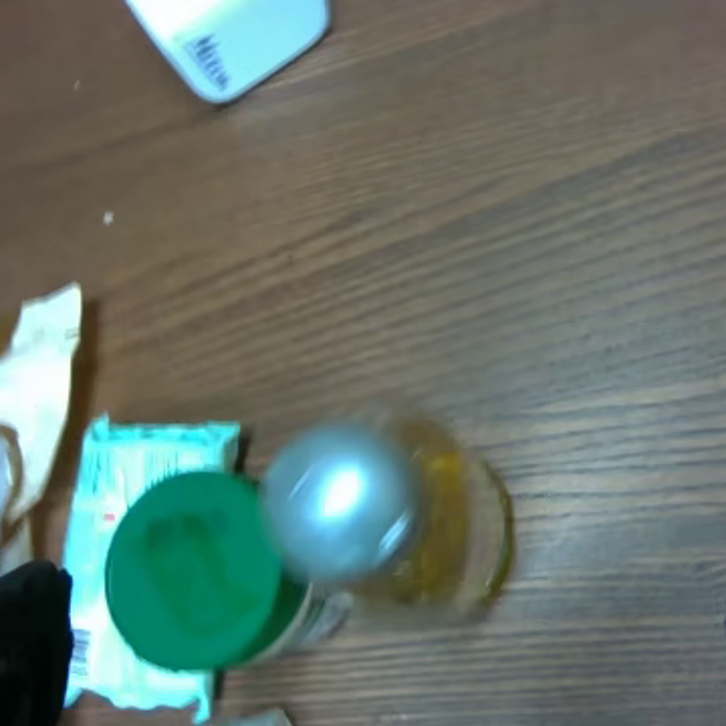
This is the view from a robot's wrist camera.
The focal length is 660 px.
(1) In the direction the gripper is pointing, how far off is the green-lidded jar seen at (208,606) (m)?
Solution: The remaining forward travel before the fingers are even with the green-lidded jar seen at (208,606) is 0.086 m.
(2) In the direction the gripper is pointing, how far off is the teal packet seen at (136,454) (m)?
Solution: The remaining forward travel before the fingers are even with the teal packet seen at (136,454) is 0.177 m.
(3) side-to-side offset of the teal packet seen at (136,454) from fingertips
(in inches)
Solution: The lateral move that lines the hand up with the teal packet seen at (136,454) is 5.0 in to the left.
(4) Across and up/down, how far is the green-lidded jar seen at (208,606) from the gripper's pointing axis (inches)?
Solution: To center the green-lidded jar seen at (208,606) on the tool axis, the gripper moves 2.6 in to the left and 3.5 in down.
